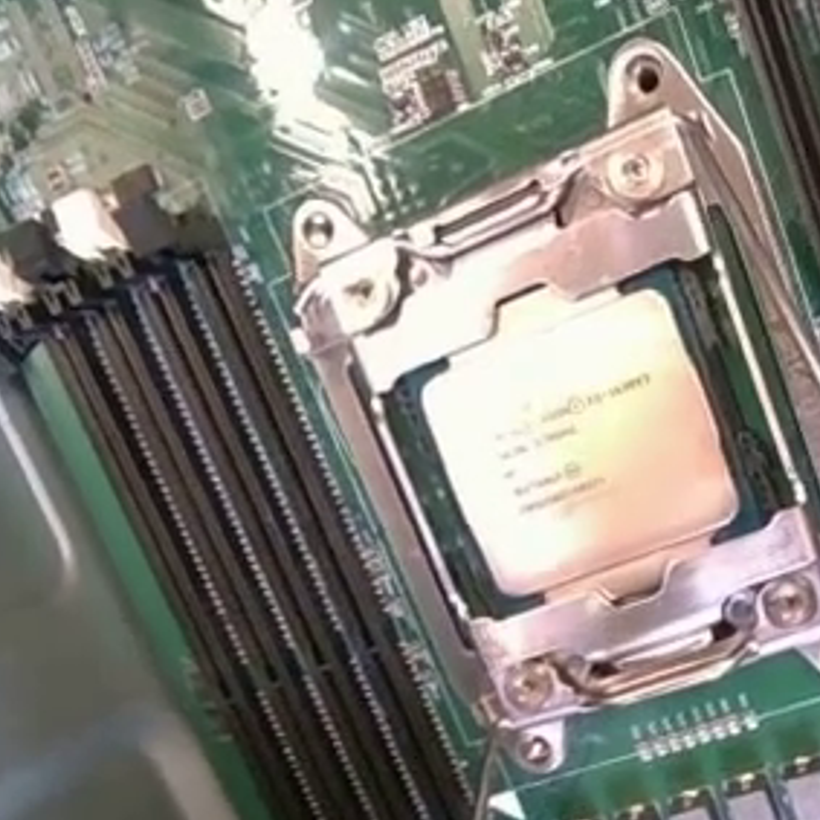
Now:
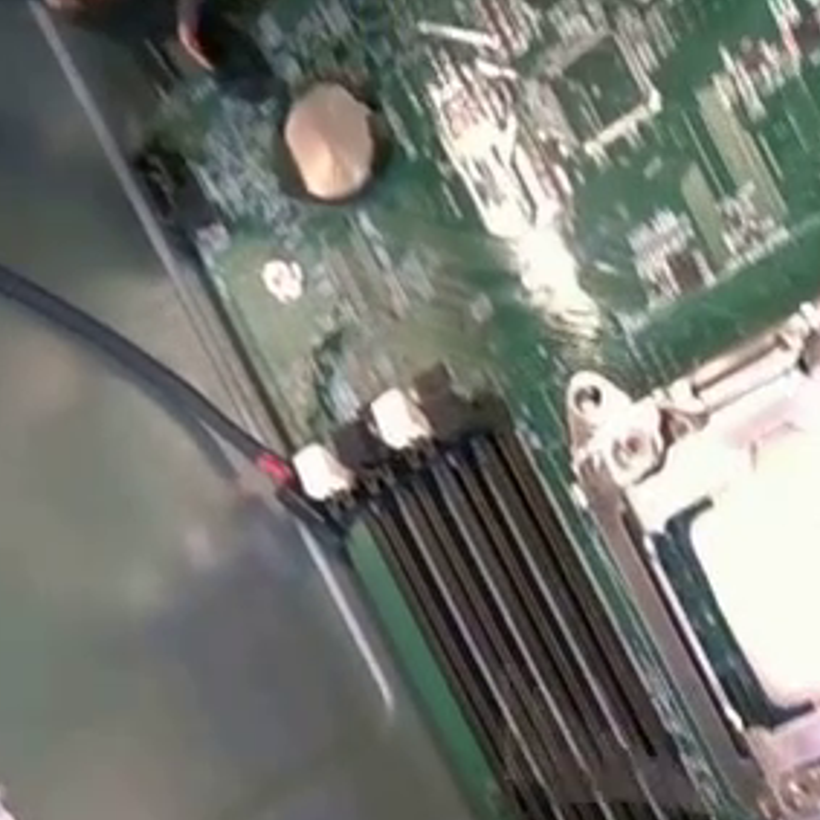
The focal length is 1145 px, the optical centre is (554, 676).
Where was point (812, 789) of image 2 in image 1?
[538, 686]
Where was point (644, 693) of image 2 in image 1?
[364, 571]
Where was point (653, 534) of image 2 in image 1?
[382, 393]
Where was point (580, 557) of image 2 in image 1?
[299, 412]
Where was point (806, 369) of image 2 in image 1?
[562, 222]
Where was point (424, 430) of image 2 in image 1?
[118, 243]
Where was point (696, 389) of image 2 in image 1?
[440, 232]
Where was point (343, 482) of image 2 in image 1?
[16, 295]
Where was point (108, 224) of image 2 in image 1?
out of view
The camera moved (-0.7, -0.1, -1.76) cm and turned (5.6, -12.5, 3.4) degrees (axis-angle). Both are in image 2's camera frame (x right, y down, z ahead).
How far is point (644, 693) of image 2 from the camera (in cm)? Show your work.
Match in image 1: (364, 571)
Lens distortion: small
Corrected for the turn = (364, 571) rotated by (-5.6, 12.5, -3.4) degrees = (613, 688)
Parallax in x = 613 - 644 = -31 px
Pixels from centre = 613 - 554 = 59 px
Depth = (focal length × move right - pixels from centre × move ahead) / parallax = (1145 × (-0.7) - 59 × (-1.76)) / (-31) = (-801.5 - (-103.84)) / (-31) = -697.66 / (-31) = 22.5 cm
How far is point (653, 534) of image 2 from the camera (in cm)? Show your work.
Match in image 1: (382, 393)
Lens distortion: small
Corrected for the turn = (382, 393) rotated by (-5.6, 12.5, -3.4) degrees = (621, 515)
Parallax in x = 621 - 653 = -32 px
Pixels from centre = 621 - 554 = 67 px
Depth = (focal length × move right - pixels from centre × move ahead) / parallax = (1145 × (-0.7) - 67 × (-1.76)) / (-32) = (-801.5 - (-117.92)) / (-32) = -683.58 / (-32) = 21.4 cm
